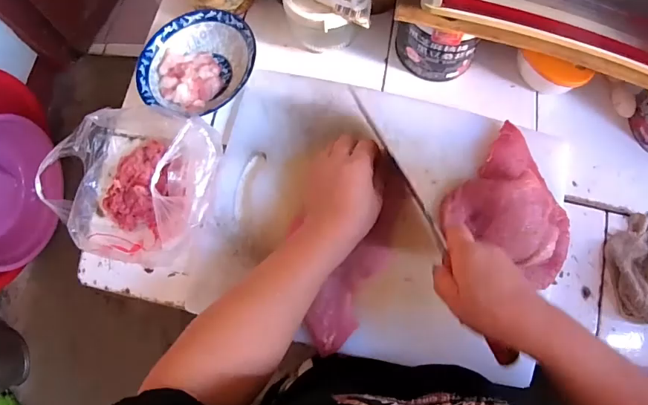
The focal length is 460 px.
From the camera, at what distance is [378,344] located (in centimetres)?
45.8

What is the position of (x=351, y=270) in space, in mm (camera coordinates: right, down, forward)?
(29, 73, 489)

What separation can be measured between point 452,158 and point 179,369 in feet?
1.19

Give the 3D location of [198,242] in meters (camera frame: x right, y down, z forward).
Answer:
(-0.143, 0.044, 0.505)

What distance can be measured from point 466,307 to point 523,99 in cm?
32.8

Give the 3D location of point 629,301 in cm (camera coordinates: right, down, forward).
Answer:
(36.9, 11.4, 45.3)

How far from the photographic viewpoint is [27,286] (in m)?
1.46

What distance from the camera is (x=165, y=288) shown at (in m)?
0.50

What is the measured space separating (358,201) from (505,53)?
1.042 ft

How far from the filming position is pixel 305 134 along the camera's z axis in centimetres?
51.9

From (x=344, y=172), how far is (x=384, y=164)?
0.225 feet

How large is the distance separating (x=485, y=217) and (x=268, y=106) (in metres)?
0.28

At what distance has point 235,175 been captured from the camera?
20.29 inches

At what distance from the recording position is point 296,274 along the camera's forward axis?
1.334ft

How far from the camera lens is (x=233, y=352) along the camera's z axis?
35.6cm

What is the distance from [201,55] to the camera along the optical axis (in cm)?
52.6

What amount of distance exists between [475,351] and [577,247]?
0.19 metres

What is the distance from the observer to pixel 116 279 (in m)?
0.51
